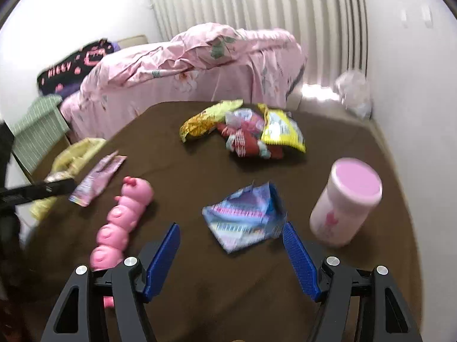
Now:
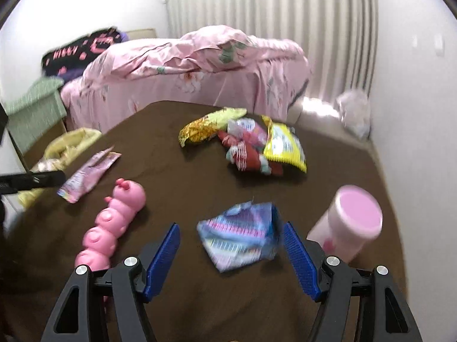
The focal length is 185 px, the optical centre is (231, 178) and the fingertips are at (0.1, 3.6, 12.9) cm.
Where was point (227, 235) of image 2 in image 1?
[232, 218]
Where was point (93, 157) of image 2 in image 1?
[100, 162]
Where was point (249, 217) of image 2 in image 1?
[252, 200]
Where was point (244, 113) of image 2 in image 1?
[240, 104]
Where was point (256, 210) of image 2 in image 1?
[258, 192]
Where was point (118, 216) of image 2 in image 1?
[128, 211]
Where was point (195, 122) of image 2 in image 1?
[194, 117]
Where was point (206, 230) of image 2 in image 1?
[212, 214]
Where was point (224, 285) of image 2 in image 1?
[231, 266]
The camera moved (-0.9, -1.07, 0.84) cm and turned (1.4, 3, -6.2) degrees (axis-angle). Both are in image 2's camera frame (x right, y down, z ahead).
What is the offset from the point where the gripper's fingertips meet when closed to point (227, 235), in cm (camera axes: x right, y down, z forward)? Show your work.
Same point in image 1: (232, 218)
Lens distortion: too large to triangulate
Depth ~ 15.7 cm
Right of the camera ~ -0.4 cm
Down from the camera ~ 5.1 cm
From the fingertips = (right, down, depth) - fingertips = (-0.4, 5.1, 15.7) - (0.1, 3.6, 12.9) = (-0.5, 1.5, 2.8) cm
Would closing now pinch that exact spot? no
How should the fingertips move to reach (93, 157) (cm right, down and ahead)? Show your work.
Same point in image 1: (100, 162)
Lens distortion: too large to triangulate
Depth ~ 21.2 cm
Right of the camera ~ -20.2 cm
Down from the camera ~ -2.9 cm
From the fingertips = (right, down, depth) - fingertips = (-20.2, -2.9, 21.2) - (0.1, 3.6, 12.9) = (-20.3, -6.5, 8.3) cm
Would closing now pinch that exact spot? no
